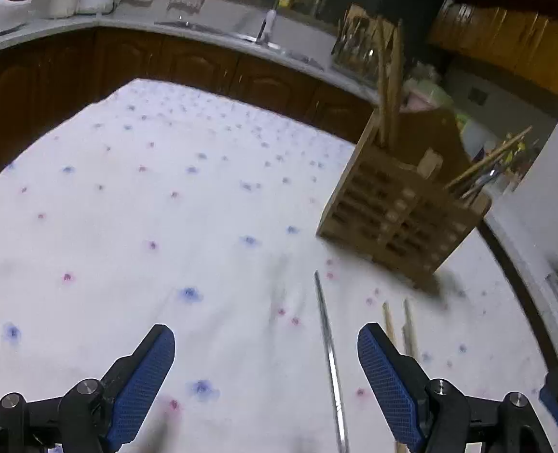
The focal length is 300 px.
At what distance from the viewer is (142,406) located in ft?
0.241

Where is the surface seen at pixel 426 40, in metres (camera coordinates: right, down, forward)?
(0.960, -1.215, 1.471)

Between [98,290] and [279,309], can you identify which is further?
[279,309]

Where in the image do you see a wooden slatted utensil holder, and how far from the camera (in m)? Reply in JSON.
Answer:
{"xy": [403, 203], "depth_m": 0.273}

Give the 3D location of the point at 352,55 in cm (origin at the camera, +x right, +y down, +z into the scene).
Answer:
(40.3, -92.8, 138.5)

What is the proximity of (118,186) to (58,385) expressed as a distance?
194 mm

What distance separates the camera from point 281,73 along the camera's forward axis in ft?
3.792

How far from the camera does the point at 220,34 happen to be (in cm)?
135.4

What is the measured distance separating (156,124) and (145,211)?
0.638 ft

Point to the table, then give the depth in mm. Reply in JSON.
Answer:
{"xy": [124, 222], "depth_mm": 227}

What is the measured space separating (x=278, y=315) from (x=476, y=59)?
5.067ft

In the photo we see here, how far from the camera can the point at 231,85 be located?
3.884ft

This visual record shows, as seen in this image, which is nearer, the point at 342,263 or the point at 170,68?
the point at 342,263

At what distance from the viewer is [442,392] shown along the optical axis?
0.067 m

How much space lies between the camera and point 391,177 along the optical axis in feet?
0.860

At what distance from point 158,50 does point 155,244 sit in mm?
1220

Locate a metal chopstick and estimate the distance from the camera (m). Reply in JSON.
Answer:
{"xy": [334, 381], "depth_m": 0.192}

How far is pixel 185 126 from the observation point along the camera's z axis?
1.317ft

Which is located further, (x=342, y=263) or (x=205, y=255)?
(x=342, y=263)

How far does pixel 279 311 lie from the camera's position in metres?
0.223
